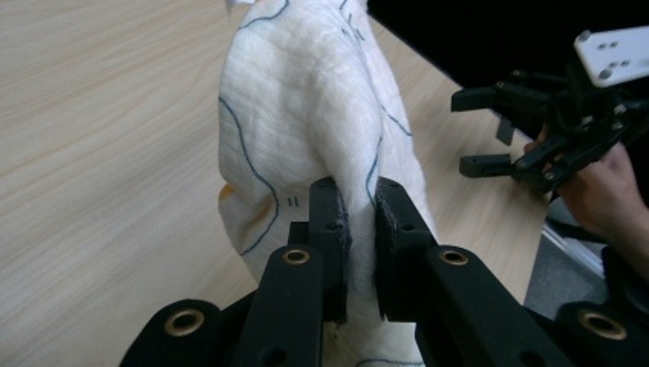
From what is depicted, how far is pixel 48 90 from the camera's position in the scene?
249mm

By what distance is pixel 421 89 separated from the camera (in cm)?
41.1

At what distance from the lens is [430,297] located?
0.226 ft

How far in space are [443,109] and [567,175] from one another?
6.51 inches

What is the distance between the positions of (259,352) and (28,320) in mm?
214

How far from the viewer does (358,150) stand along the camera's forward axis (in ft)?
0.30

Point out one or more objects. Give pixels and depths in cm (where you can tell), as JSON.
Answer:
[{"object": "white cloth", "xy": [314, 115]}, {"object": "bare table", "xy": [98, 138], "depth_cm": 24.5}]

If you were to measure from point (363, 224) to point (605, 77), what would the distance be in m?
0.27

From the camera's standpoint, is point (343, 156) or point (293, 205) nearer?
point (343, 156)

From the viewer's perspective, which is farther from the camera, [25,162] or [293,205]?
[25,162]

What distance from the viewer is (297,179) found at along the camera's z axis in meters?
0.12

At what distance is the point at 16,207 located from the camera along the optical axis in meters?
0.21

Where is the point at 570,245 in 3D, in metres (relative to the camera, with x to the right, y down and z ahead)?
(1.016, 0.255, 1.364)

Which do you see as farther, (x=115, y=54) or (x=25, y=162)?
(x=115, y=54)

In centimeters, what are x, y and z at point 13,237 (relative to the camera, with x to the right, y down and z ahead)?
(-18.9, 3.3, 20.0)

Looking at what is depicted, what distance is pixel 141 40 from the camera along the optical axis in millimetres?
300

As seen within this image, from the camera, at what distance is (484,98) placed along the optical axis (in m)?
0.33

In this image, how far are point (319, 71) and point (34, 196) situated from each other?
22.5 cm
